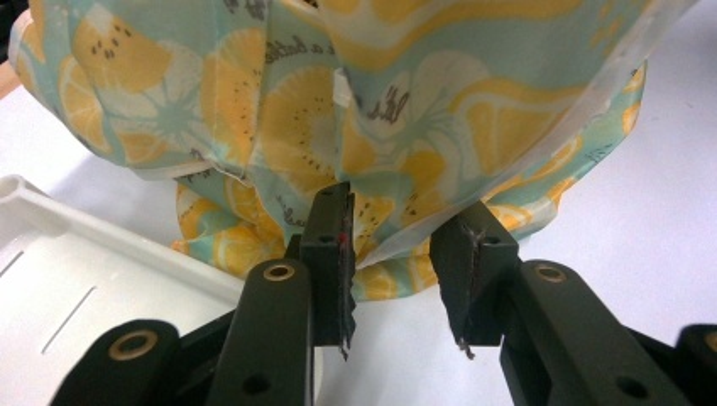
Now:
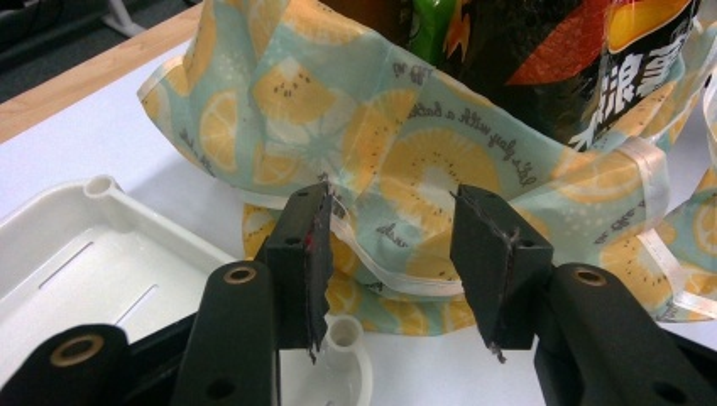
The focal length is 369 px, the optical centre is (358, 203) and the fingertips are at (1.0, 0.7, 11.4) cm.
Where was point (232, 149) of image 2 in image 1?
[100, 126]
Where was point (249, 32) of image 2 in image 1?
out of view
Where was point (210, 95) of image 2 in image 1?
[59, 61]
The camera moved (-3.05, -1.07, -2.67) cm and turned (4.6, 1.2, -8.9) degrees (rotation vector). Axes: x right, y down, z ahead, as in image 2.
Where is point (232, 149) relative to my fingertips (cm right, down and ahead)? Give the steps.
In image 1: (100, 126)
Lens distortion: small
Without the rotation = (100, 126) rotated by (-4.6, -1.2, 8.9) degrees = (106, 116)
Shift in x = 106 - 232 = -126 px
Pixels from centre = 106 - 358 = -252 px
Depth = (focal length * move right - pixels from centre * move ahead) / shift = (369 * (-3.05) - (-252) * (-2.67)) / (-126) = (-1125.45 - 672.84) / (-126) = -1798.29 / (-126) = 14.3 cm
Right of the camera = (x - centre x) * depth / focal length = (232 - 358) * 14.3 / 369 = -4.9 cm
Down from the camera = (y - centre y) * depth / focal length = (149 - 203) * 14.3 / 369 = -2.1 cm
From the fingertips = (right, down, depth) - fingertips = (-4.9, -2.1, 14.3) - (1.0, 0.7, 11.4) = (-5.9, -2.8, 2.9) cm
Between the fingers? no
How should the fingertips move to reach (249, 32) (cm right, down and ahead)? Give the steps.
In image 1: out of view, so can't triangulate
Depth: about 14.0 cm
Right of the camera = (x - centre x) * depth / focal length = (249 - 358) * 14.0 / 369 = -4.1 cm
Down from the camera = (y - centre y) * depth / focal length = (32 - 203) * 14.0 / 369 = -6.5 cm
From the fingertips = (right, down, depth) - fingertips = (-4.1, -6.5, 14.0) - (1.0, 0.7, 11.4) = (-5.1, -7.2, 2.6) cm
Between the fingers? no
